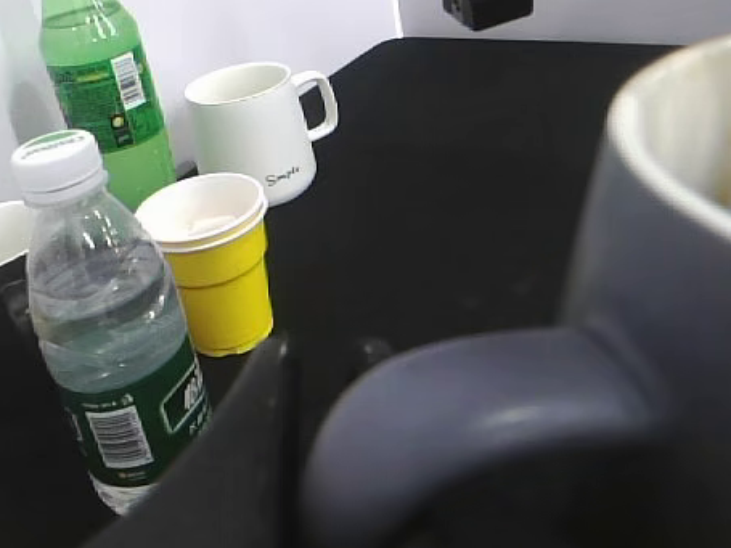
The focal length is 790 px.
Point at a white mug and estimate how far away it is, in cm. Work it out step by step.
Position in the image: (248, 122)
Edge pixels: (187, 91), (311, 145)
Span in the image = sqrt((311 - 187)^2 + (145 - 91)^2) = 135 px
True span: about 10.5 cm
Depth = focal length * true span / span in the image = 790 * 10.5 / 135 = 61.4 cm
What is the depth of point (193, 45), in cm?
67.0
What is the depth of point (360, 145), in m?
0.658
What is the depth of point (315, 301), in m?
0.470
